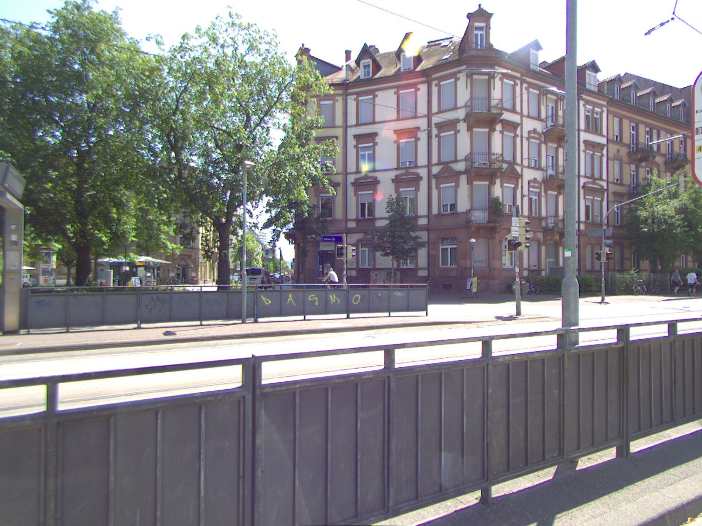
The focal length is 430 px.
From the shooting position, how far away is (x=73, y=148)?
20.2 meters

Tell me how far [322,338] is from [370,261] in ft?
79.8

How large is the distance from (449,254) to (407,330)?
21.5 metres

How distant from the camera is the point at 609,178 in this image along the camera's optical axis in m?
37.4

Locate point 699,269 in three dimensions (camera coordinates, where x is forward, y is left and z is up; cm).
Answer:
(4090, -3331, -59)

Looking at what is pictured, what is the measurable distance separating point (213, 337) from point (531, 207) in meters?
29.9

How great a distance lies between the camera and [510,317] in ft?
44.7

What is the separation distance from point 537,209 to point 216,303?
28.2 meters

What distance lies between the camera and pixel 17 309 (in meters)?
9.30

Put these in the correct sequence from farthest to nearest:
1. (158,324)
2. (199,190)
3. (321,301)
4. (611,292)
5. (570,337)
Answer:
(611,292) > (199,190) > (321,301) > (158,324) > (570,337)

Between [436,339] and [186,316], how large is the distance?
245 inches

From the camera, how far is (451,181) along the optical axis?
30693 mm

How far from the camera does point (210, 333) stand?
30.6ft

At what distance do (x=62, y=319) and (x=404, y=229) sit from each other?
71.2ft

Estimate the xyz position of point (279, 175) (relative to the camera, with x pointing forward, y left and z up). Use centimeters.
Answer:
(1634, 270, 316)

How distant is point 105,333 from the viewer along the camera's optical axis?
9.00 m

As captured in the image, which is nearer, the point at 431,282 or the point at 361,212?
the point at 431,282

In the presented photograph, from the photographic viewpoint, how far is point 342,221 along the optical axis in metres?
34.4

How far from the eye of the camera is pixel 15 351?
770cm

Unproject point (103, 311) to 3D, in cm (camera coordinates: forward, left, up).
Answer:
(1003, 571, -109)

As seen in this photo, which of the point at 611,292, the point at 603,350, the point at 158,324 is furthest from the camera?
the point at 611,292

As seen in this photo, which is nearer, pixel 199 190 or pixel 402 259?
pixel 199 190
